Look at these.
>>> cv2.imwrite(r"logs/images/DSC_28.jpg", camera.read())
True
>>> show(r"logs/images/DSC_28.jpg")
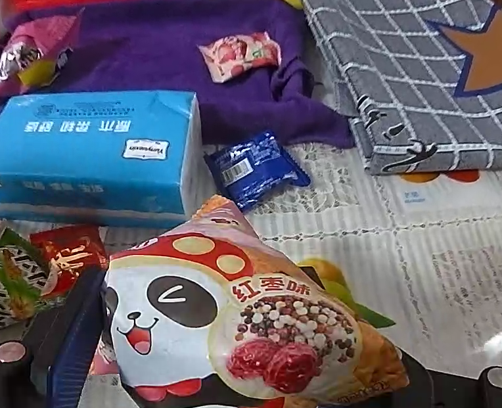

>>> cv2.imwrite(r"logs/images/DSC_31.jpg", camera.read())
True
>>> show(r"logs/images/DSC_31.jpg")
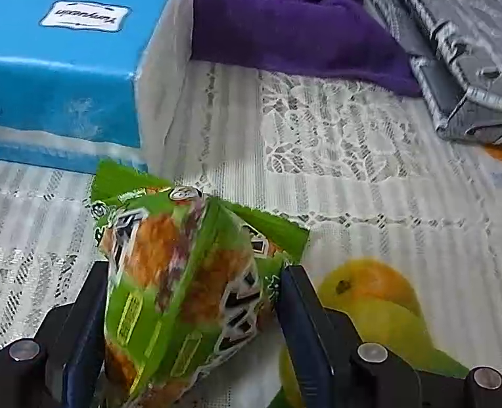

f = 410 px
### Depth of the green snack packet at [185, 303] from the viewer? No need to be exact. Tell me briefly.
About 0.08 meters.

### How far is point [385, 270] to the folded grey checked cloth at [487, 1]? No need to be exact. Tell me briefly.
About 0.27 meters.

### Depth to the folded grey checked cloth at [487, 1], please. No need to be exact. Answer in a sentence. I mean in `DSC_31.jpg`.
It's 0.26 meters away.

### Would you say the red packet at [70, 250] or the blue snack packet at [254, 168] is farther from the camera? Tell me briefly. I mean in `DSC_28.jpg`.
Looks like the blue snack packet.

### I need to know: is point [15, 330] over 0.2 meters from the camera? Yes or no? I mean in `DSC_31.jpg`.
No

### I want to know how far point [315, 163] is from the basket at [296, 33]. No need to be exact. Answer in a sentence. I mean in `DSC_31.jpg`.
It's about 0.07 meters.

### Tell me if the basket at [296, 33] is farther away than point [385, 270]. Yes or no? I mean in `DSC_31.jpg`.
Yes

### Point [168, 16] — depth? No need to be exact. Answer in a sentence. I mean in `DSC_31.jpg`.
I'd estimate 0.12 meters.

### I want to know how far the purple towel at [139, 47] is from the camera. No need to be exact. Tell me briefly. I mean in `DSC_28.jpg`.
0.41 meters or so.

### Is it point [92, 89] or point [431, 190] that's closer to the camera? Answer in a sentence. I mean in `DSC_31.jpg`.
That's point [92, 89].

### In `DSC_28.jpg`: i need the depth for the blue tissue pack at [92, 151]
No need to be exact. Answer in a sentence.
The camera is 0.23 meters from the blue tissue pack at [92, 151].

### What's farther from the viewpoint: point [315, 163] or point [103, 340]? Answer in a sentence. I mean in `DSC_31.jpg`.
Point [315, 163] sits farther back.

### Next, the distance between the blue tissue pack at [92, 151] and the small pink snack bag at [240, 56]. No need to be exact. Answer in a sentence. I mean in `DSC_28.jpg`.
I'd say 0.18 meters.

